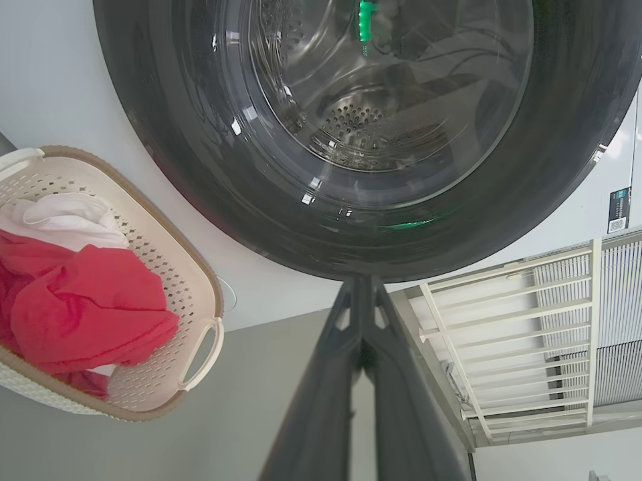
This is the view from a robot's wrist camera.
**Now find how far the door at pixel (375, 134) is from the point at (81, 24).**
roughly 0.320 m

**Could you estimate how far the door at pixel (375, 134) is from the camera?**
roughly 0.399 m

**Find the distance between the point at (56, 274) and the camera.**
roughly 0.368 m

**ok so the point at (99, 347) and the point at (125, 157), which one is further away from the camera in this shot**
the point at (125, 157)

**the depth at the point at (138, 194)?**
roughly 0.451 m

